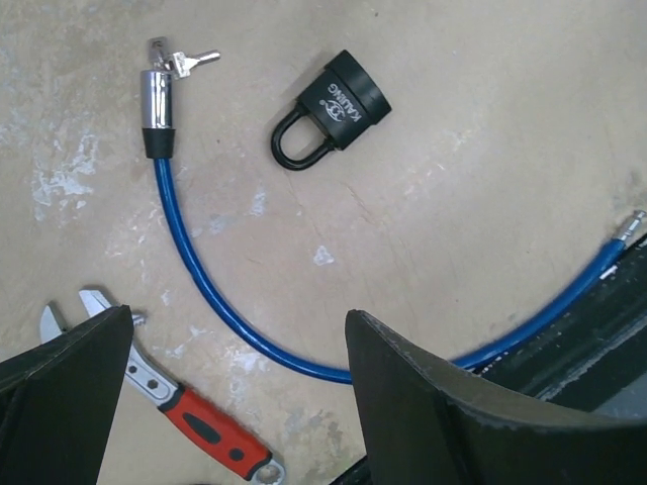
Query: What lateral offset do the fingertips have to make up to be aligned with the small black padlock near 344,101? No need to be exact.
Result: Estimate: 7 cm right.
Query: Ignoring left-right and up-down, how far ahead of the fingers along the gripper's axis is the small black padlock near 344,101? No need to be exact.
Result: The small black padlock near 344,101: 20 cm.
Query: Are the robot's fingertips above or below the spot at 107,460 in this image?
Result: The robot's fingertips appear above the spot at 107,460 in the image.
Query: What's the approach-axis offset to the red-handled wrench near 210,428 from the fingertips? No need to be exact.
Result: 5 cm in the pointing direction.
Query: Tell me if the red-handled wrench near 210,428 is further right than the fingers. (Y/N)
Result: N.
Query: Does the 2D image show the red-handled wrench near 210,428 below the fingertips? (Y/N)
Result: Y.
